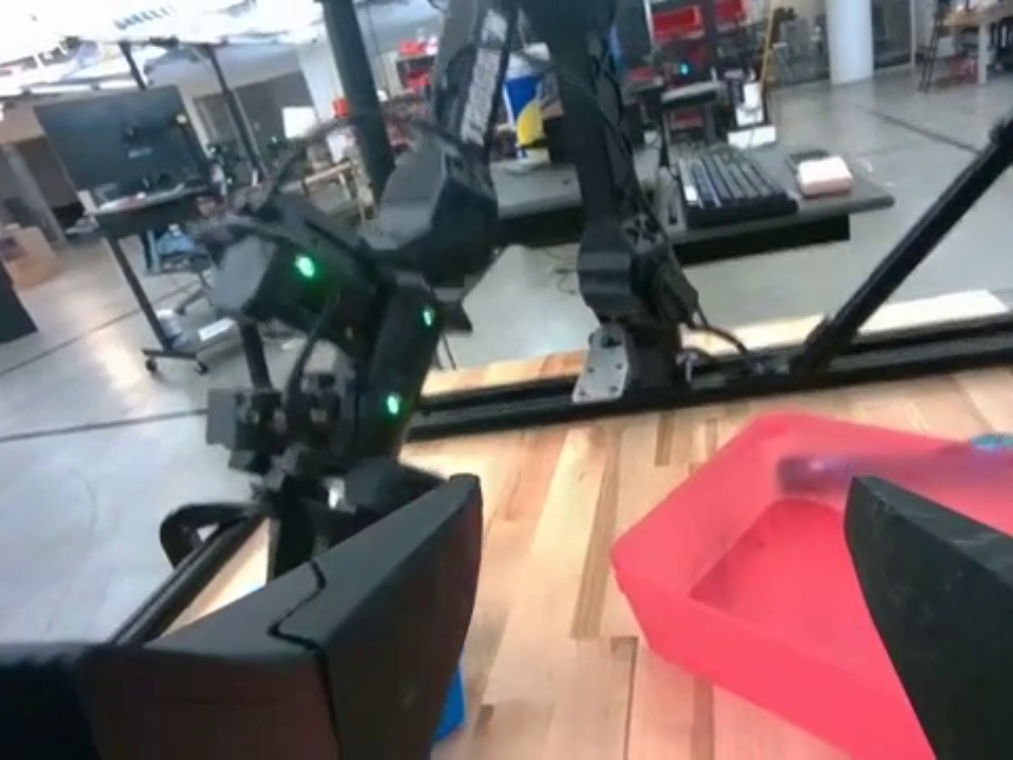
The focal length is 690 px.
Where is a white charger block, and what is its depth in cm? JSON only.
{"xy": [822, 176], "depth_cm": 104.0}
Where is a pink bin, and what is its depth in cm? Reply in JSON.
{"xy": [733, 566], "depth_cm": 44.5}
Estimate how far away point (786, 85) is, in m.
5.182
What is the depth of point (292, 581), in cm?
6.9
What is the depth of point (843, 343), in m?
0.617
